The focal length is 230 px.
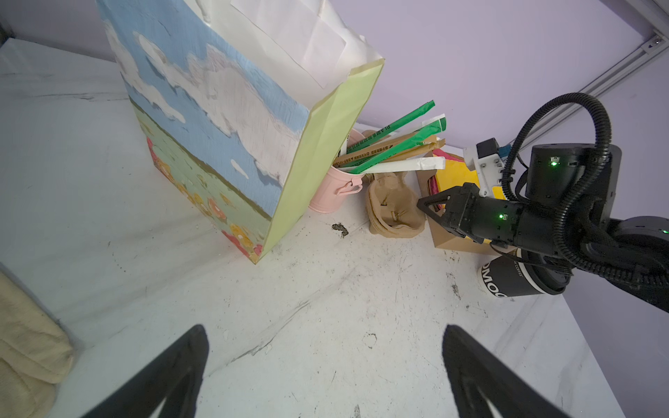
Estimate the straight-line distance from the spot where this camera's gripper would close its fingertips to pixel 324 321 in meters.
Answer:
0.27

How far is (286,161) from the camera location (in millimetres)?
162

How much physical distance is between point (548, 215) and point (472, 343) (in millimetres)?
282

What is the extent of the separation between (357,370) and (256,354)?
141 mm

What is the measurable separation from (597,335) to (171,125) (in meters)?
0.93

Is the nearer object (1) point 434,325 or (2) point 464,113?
(1) point 434,325

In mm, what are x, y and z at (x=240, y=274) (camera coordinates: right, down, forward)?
(-124, 90, 330)

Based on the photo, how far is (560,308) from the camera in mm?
548

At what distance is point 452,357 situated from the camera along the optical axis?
0.09m

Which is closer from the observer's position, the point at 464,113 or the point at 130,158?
the point at 130,158

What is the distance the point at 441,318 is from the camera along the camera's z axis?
418 mm

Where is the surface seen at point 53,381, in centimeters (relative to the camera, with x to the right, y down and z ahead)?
(-25.9, 15.5, 22.1)

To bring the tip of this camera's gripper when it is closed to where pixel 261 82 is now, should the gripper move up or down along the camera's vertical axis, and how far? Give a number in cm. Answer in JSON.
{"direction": "up", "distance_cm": 11.7}

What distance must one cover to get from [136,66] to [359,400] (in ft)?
1.39

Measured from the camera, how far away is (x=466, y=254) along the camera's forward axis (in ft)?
1.68

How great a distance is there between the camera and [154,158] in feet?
1.11

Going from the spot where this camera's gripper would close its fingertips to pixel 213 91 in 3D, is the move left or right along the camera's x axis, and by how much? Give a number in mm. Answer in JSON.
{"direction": "left", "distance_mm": 78}

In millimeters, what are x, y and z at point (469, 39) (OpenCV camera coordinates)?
(284, -311, 471)

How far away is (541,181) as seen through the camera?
0.851 ft

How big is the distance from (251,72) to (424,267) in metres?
0.43

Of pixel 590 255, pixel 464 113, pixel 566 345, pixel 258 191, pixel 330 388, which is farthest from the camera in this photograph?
pixel 464 113

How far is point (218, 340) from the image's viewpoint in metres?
0.29

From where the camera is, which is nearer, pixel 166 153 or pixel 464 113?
pixel 166 153

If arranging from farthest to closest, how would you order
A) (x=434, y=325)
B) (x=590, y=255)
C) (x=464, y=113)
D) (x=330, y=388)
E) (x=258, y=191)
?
(x=464, y=113)
(x=434, y=325)
(x=330, y=388)
(x=590, y=255)
(x=258, y=191)

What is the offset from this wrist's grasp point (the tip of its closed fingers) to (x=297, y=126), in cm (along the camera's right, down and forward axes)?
(-1.8, -9.5, 4.4)

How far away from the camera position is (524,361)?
0.44 m

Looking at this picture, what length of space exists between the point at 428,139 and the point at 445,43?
1.032ft
